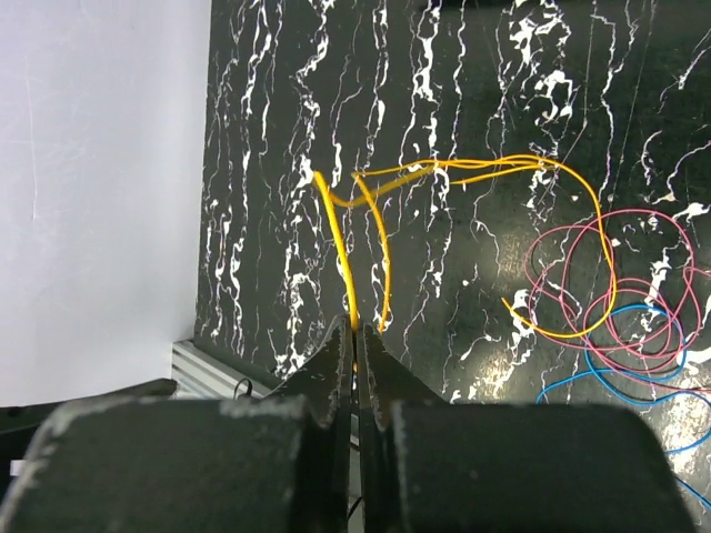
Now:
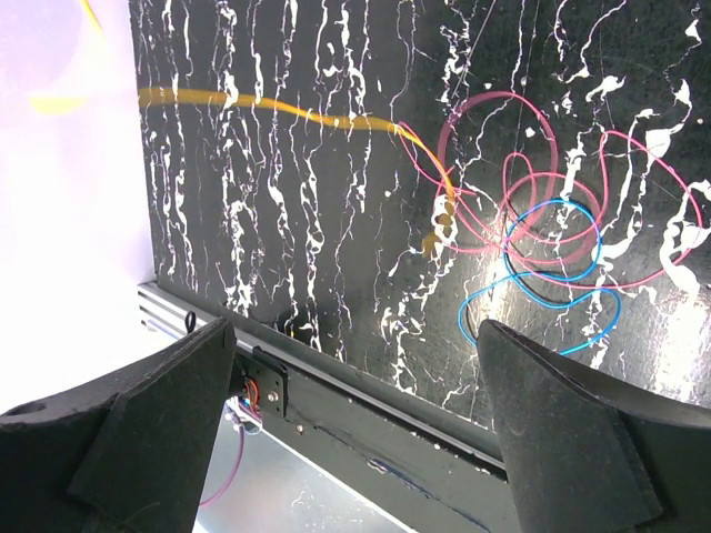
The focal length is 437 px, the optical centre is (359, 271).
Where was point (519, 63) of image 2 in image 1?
[606, 182]
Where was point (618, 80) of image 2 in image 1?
[703, 207]
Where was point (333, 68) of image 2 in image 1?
[418, 165]
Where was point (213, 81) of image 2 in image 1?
[288, 162]
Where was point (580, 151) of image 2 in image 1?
[665, 264]
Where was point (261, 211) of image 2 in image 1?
[326, 285]
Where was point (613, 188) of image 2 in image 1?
[699, 300]
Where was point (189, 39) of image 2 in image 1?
[267, 123]
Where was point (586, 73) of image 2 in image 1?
[671, 198]
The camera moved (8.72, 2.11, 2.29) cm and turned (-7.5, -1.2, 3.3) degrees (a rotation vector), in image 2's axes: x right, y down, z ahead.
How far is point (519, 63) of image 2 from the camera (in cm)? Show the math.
Same point in image 1: (606, 182)
Lens distortion: small
With the camera's turn undone = (606, 182) rotated by (7.5, 1.2, -3.3) degrees = (621, 104)
Shift in x = 621 − 519 = 102 px
Pixels from centre = 621 − 359 = 262 px
Depth = (focal length × move right − pixels from centre × move ahead) / shift = (437 × 8.72 − 262 × 2.29) / 102 = (3810.64 − 599.98) / 102 = 3210.66 / 102 = 31.5 cm
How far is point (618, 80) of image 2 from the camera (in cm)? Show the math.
Same point in image 1: (703, 207)
Lens distortion: small
With the camera's turn undone = (703, 207) rotated by (7.5, 1.2, -3.3) degrees = (723, 124)
Shift in x = 723 − 618 = 105 px
Pixels from centre = 723 − 359 = 364 px
Depth = (focal length × move right − pixels from centre × move ahead) / shift = (437 × 8.72 − 364 × 2.29) / 105 = (3810.64 − 833.56) / 105 = 2977.08 / 105 = 28.4 cm
